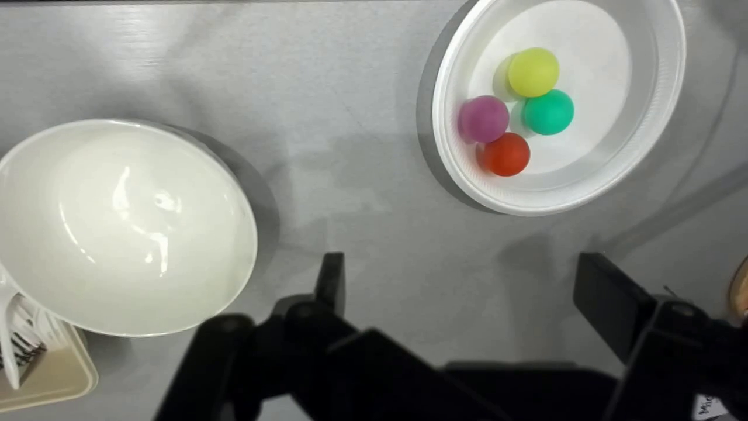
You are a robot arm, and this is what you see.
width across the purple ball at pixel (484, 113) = 4.2 cm
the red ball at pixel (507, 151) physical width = 4.0 cm
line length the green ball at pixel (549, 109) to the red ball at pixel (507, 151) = 4.8 cm
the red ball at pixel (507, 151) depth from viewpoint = 36.9 cm
